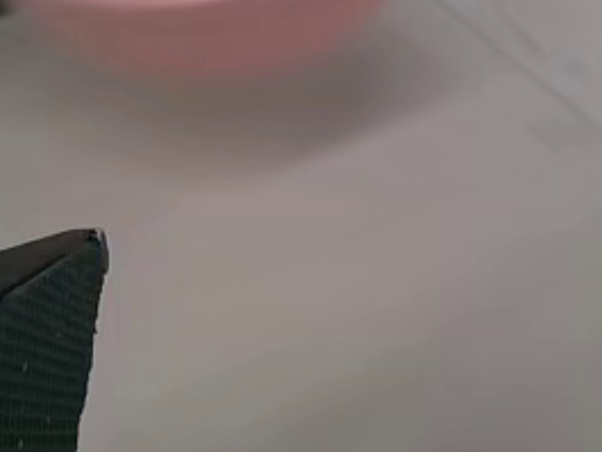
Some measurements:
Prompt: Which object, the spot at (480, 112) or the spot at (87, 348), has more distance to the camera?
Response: the spot at (480, 112)

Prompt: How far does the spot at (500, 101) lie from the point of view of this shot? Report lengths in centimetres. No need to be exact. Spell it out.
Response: thirty-six centimetres

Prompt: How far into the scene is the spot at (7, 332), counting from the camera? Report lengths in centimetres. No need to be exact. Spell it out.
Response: eight centimetres

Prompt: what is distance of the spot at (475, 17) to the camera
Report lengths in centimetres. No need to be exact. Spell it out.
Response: thirty-nine centimetres

